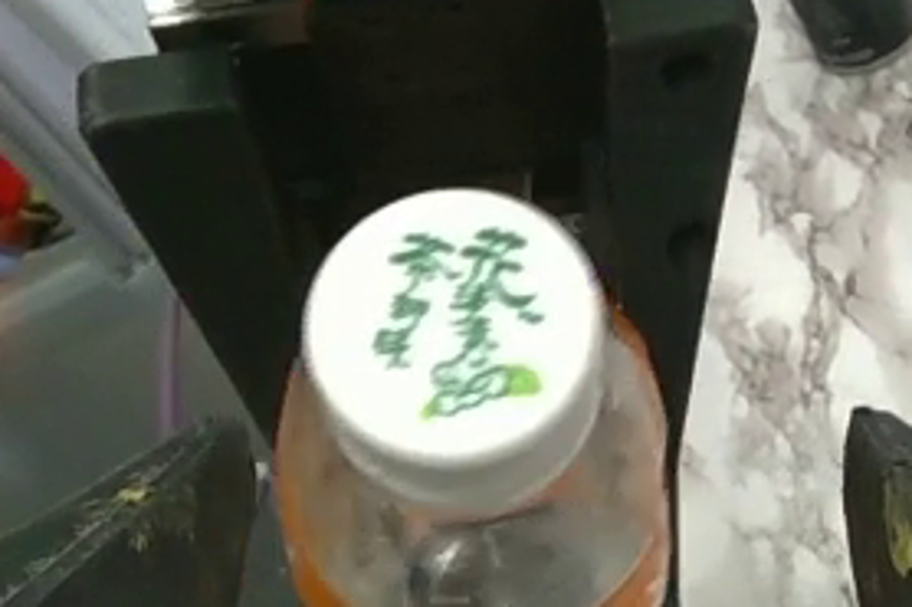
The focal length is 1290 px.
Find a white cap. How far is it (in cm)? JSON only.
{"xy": [451, 316], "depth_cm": 12.8}
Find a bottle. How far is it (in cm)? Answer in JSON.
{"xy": [474, 428], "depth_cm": 12.3}
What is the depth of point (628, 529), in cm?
16.7
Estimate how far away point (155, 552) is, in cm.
11.5
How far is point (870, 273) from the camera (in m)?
0.540
